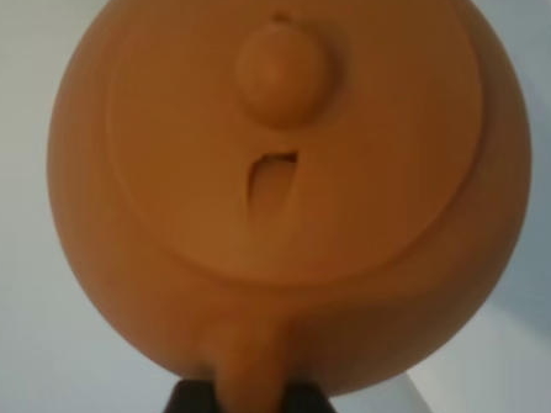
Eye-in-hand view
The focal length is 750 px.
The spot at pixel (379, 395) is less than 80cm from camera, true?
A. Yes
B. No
A. Yes

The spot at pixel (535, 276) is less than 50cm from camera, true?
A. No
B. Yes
B. Yes

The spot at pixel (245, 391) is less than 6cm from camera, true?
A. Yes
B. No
B. No

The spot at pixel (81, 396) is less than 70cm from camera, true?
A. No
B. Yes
B. Yes

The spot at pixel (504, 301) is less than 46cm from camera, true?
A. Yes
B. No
A. Yes

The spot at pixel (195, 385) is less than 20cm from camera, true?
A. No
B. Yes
B. Yes

